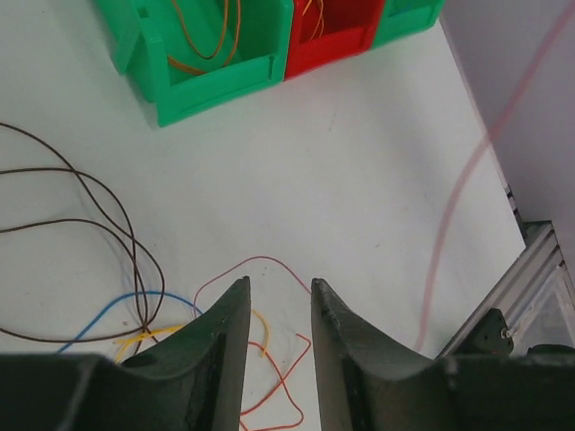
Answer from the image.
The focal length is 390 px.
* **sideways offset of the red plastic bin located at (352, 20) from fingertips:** 7.2cm to the right
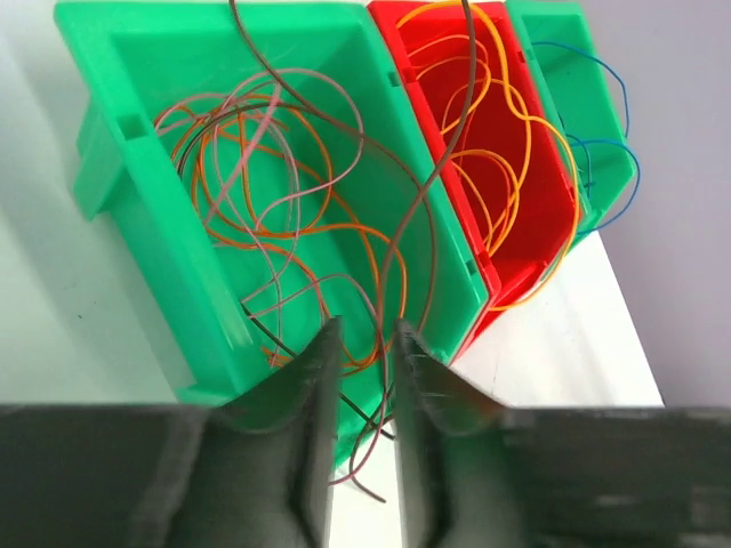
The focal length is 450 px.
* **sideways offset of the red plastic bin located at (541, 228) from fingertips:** 12.0cm to the right
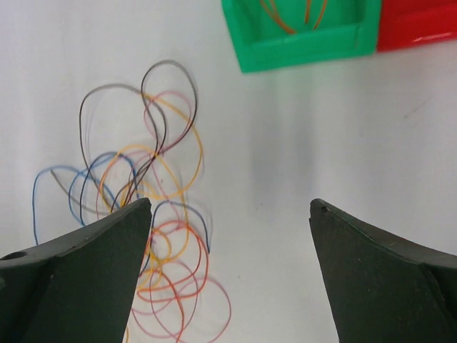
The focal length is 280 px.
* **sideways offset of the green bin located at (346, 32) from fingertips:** 9.7cm to the right
